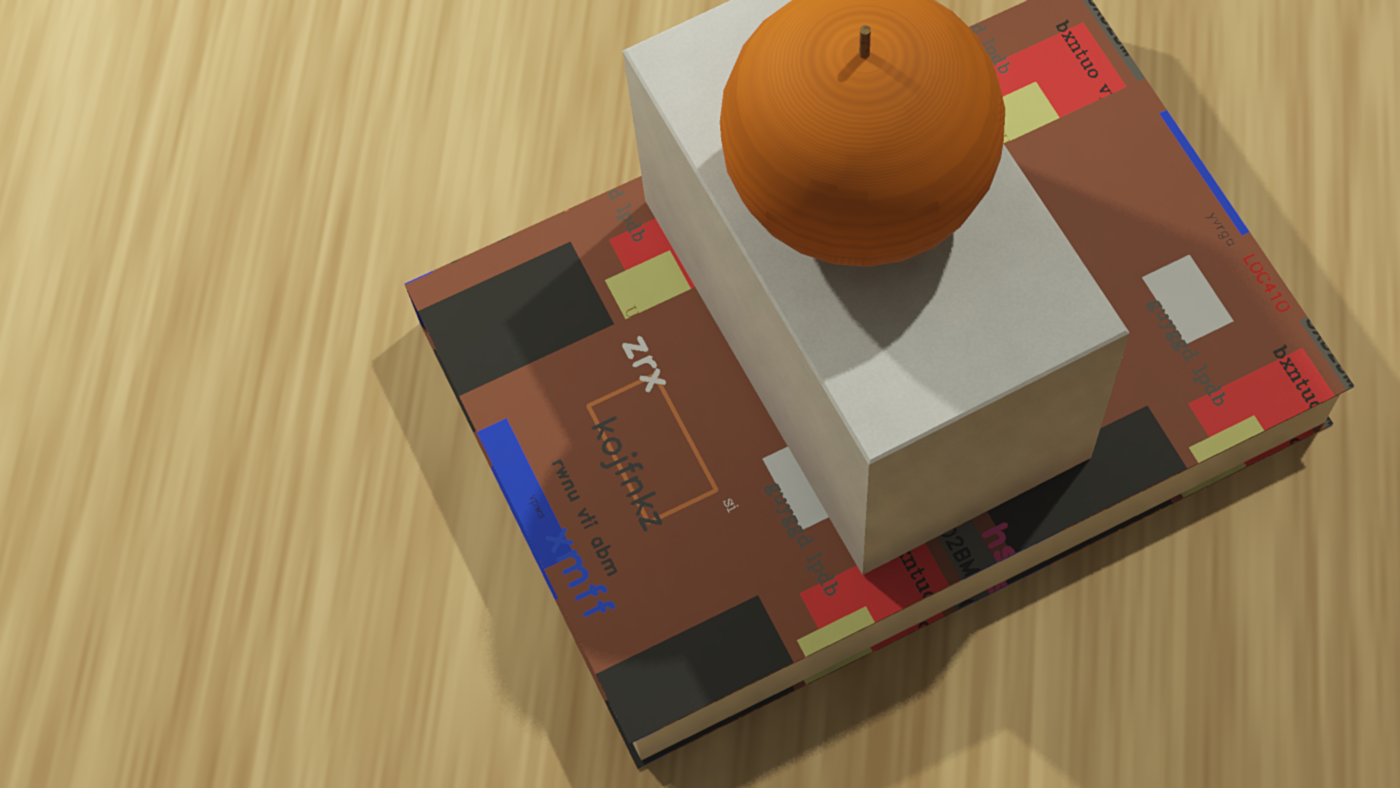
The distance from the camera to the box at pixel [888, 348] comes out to 21.3 inches.
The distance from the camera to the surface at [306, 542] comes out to 25.6 inches.
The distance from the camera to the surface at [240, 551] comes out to 25.6 inches.
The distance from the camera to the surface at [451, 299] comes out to 25.5 inches.
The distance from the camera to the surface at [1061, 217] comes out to 25.5 inches.
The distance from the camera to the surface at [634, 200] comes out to 25.9 inches.
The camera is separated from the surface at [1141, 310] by 25.0 inches.
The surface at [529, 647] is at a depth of 24.9 inches.
